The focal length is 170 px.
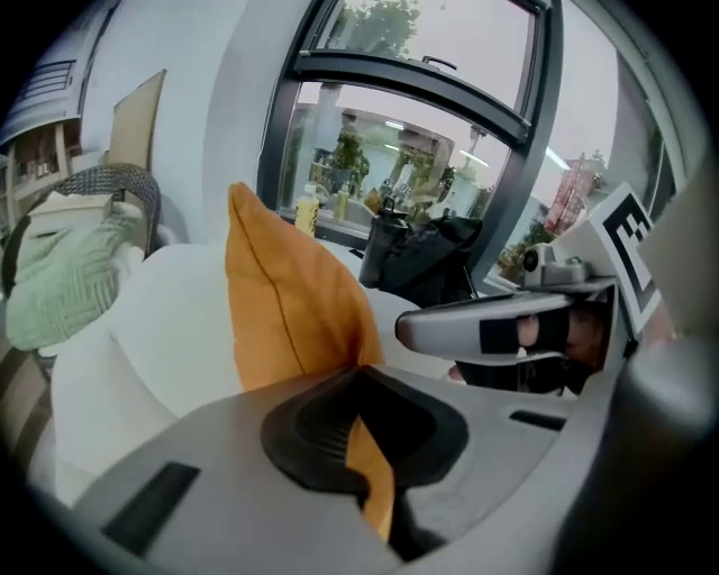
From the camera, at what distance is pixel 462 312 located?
7.8 cm

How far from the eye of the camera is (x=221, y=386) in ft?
0.682

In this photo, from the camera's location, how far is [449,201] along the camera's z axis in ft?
2.069

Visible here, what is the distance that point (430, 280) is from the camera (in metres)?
0.347

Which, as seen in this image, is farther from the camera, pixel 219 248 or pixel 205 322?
pixel 219 248

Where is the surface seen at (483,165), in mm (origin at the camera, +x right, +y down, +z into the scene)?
(504, -472, 502)

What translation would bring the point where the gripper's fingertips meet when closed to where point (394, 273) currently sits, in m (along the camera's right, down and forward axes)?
(0.076, -0.076, 0.266)

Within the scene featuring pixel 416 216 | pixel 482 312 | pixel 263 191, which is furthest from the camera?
pixel 416 216

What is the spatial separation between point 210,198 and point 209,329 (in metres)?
0.392

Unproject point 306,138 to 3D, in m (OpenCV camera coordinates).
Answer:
(-0.220, -0.623, 0.580)

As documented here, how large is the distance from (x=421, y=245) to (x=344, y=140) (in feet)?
1.834

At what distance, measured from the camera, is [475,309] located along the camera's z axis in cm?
7.5

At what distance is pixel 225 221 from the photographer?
446 mm

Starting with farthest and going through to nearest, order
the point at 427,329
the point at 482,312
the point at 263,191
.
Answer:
the point at 263,191
the point at 427,329
the point at 482,312

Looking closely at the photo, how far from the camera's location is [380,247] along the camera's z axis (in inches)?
16.07

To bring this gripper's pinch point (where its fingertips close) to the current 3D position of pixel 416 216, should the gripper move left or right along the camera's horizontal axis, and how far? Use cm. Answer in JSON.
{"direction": "right", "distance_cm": 25.0}

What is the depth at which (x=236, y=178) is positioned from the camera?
0.418m

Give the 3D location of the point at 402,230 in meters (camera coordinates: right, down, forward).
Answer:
(0.107, -0.125, 0.384)

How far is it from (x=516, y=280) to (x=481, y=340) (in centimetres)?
99.0

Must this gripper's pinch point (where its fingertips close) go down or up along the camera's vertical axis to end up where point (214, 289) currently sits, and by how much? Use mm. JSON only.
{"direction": "up", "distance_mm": 45}

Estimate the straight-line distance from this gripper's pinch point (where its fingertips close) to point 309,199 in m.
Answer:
0.445

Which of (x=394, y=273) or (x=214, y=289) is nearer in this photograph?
(x=214, y=289)

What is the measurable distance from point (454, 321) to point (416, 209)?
71.7cm

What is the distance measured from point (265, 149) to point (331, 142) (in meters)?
0.270

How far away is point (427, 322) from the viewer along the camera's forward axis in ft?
0.299

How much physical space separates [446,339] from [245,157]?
2.235 feet
